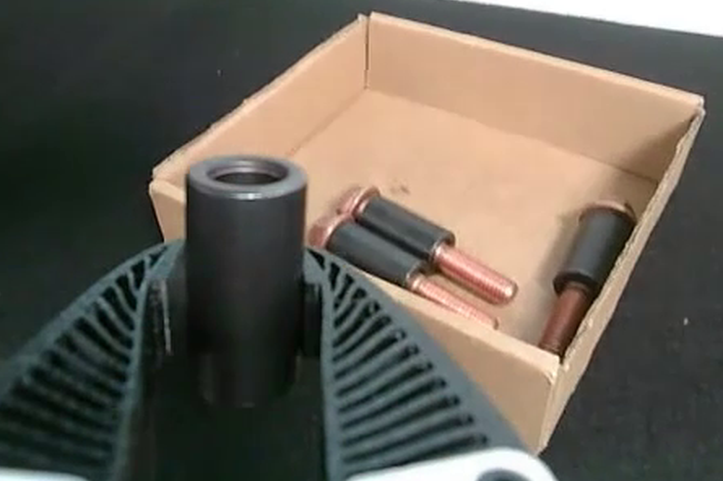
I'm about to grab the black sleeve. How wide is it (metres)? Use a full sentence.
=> From the image, the width of the black sleeve is estimated at 0.019 meters.
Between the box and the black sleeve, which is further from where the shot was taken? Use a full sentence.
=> Of the two, the black sleeve and the box, the farther is the box.
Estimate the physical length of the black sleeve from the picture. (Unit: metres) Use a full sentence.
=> End to end, the black sleeve spans about 0.042 meters.
